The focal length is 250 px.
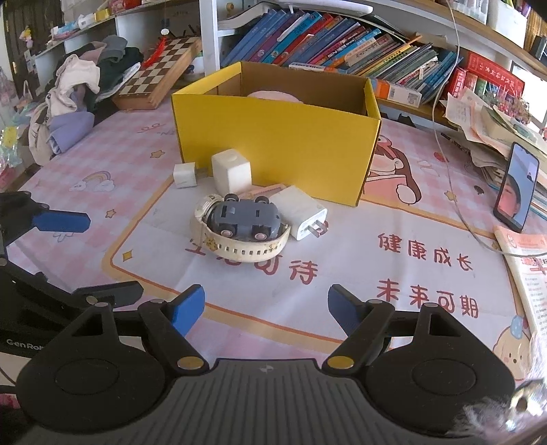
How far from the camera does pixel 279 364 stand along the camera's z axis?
0.177ft

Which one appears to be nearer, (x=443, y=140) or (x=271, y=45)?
(x=443, y=140)

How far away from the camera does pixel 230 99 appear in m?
0.246

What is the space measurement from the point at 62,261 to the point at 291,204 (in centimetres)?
28.4

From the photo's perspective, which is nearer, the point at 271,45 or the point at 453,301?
the point at 453,301

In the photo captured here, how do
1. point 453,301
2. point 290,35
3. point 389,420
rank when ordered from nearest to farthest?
point 389,420, point 453,301, point 290,35

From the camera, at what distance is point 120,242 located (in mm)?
260

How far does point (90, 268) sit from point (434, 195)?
471 millimetres

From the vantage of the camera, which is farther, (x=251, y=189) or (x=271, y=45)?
(x=271, y=45)

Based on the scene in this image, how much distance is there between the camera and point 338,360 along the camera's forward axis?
0.182ft

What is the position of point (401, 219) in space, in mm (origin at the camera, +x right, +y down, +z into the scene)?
(172, -10, 289)

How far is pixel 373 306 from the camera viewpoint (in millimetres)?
92

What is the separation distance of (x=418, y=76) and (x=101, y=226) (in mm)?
742

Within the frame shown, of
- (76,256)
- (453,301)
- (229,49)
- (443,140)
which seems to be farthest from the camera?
(229,49)

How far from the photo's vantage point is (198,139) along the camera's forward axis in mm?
297

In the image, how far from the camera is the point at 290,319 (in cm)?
20.6

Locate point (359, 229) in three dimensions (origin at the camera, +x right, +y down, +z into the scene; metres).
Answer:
(0.108, 0.002, 0.277)

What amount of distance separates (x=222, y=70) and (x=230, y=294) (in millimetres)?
334

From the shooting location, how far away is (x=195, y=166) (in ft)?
1.045

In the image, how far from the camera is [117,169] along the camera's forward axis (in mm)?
360

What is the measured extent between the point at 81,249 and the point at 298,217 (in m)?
0.257

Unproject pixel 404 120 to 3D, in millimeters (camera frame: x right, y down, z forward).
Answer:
(357, -272, 538)

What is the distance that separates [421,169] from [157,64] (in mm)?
674
